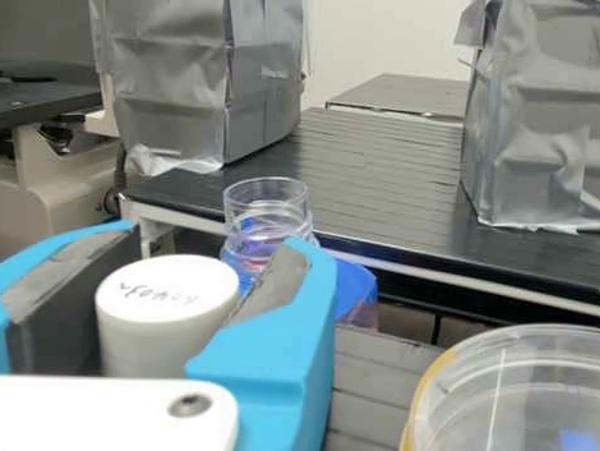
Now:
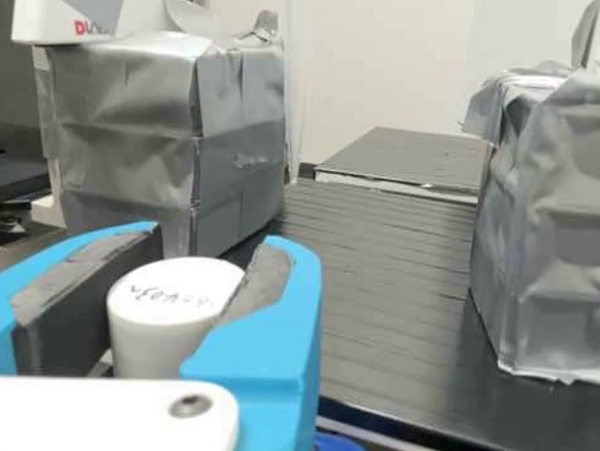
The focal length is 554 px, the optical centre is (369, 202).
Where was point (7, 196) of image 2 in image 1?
[64, 109]
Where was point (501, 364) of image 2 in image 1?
[480, 219]
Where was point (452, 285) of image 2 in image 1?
[447, 177]
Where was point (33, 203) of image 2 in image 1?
[87, 116]
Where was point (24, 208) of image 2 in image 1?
[79, 121]
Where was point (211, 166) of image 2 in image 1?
[240, 73]
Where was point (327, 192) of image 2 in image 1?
[338, 116]
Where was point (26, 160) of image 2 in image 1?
[75, 84]
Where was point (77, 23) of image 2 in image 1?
out of view
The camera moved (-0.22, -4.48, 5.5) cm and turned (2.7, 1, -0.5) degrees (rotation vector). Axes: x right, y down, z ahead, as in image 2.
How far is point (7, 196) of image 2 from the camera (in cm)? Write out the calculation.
In image 1: (64, 109)
Lens distortion: too large to triangulate
Estimated depth: about 34.0 cm
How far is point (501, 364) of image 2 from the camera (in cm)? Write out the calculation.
In image 1: (480, 219)
Lens distortion: small
Without the rotation = (480, 219) rotated by (-2.7, -1, 0.5) degrees = (470, 246)
Disparity in y = 246 - 364 = -118 px
Pixels from centre = 246 - 202 = 44 px
Depth = (focal length * move down - pixels from centre * move ahead) / disparity = (554 * (-4.48) - 44 * 5.5) / (-118) = (-2481.92 - 242) / (-118) = -2723.92 / (-118) = 23.1 cm
